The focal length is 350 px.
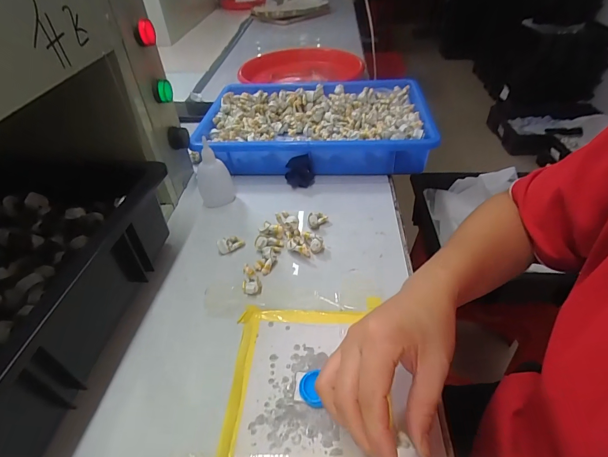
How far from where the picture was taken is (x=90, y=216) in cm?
37.1

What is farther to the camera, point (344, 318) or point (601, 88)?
point (601, 88)

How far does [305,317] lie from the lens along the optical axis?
0.346 metres

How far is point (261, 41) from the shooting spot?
1.345 m

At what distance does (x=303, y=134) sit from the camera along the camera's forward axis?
0.642 metres

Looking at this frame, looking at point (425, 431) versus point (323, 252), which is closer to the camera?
point (425, 431)

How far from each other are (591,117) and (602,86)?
22.8 centimetres

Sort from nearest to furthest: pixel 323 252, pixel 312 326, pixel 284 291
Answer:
pixel 312 326, pixel 284 291, pixel 323 252

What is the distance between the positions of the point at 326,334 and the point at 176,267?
194 millimetres

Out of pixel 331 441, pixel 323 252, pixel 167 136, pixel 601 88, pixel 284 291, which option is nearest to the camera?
pixel 331 441

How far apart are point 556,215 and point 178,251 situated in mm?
396

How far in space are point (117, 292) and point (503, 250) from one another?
0.381 m

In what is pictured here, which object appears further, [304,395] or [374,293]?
[374,293]

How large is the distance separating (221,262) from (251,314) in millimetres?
89

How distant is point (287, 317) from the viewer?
1.138 ft

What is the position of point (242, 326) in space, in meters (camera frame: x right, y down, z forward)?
(-0.061, 0.098, 0.347)

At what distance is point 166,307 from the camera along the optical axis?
366 mm

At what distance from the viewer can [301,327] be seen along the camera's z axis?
0.339m

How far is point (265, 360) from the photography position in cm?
31.5

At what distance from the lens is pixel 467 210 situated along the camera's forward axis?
2.529 ft

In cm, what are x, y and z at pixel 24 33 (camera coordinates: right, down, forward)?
(-20.5, -14.3, 25.4)

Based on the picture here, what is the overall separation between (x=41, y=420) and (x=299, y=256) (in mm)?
271

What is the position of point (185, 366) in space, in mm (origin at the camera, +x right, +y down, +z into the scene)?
(-110, 128, 322)
